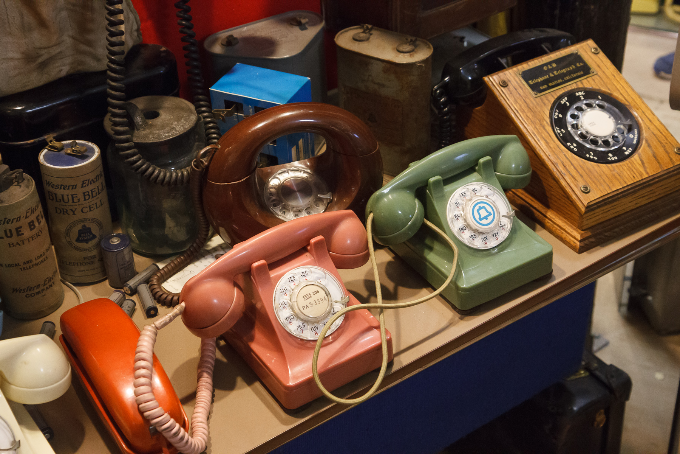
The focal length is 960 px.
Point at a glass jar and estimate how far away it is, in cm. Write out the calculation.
Position in the image: (163, 150)
Opposite edges: (154, 254), (159, 96)
Size in the image = √((159 − 154)² + (254 − 96)²) = 158 px
True size ≈ 19.5 cm
Depth = focal length × true size ÷ size in the image = 960 × 19.5 ÷ 158 = 118.5 cm
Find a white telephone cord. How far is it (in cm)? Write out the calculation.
Position in the image: (379, 316)
Opposite edges: (325, 395), (434, 225)
Size in the image = √((434 − 325)² + (395 − 225)²) = 202 px
True size ≈ 21.8 cm
Depth = focal length × true size ÷ size in the image = 960 × 21.8 ÷ 202 = 103.6 cm
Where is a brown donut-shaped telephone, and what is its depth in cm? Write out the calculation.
Position in the image: (294, 181)
Opposite edges: (204, 197), (377, 143)
Size in the image = √((377 − 204)² + (197 − 143)²) = 181 px
True size ≈ 21.8 cm
Depth = focal length × true size ÷ size in the image = 960 × 21.8 ÷ 181 = 115.6 cm
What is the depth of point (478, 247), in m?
1.156
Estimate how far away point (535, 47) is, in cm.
137.5
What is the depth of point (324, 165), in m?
1.225
